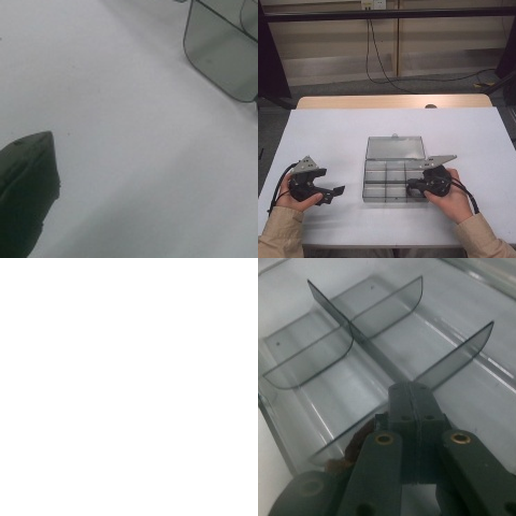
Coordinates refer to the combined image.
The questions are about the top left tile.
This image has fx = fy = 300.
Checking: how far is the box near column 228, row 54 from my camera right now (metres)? 0.164 metres from the camera.
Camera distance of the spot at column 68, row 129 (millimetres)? It's roughly 164 millimetres from the lens.
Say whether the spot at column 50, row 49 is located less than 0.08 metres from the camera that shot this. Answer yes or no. no
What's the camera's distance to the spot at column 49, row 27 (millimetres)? The camera is 209 millimetres from the spot at column 49, row 27.
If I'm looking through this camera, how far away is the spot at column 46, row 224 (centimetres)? I'd estimate 13.7 centimetres.
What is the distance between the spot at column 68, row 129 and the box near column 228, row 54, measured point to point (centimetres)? Estimated: 9.7 centimetres.
